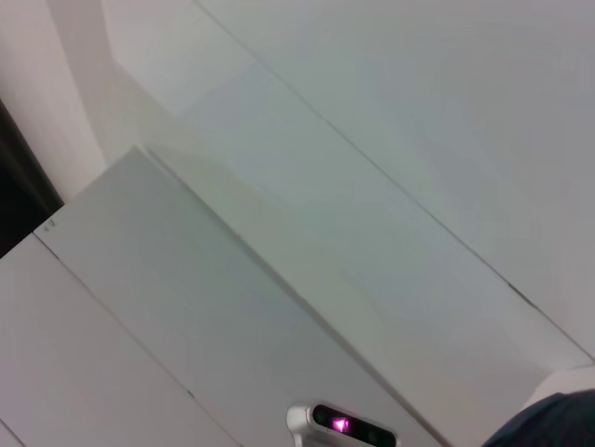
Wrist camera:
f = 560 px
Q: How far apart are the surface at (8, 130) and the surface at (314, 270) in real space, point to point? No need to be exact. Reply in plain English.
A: The surface at (8, 130) and the surface at (314, 270) are 2.4 m apart.
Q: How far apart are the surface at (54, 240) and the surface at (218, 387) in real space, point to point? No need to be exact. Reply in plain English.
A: The surface at (54, 240) and the surface at (218, 387) are 0.6 m apart.
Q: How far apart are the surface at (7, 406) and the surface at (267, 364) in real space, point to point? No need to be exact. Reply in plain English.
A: The surface at (7, 406) and the surface at (267, 364) are 0.7 m apart.
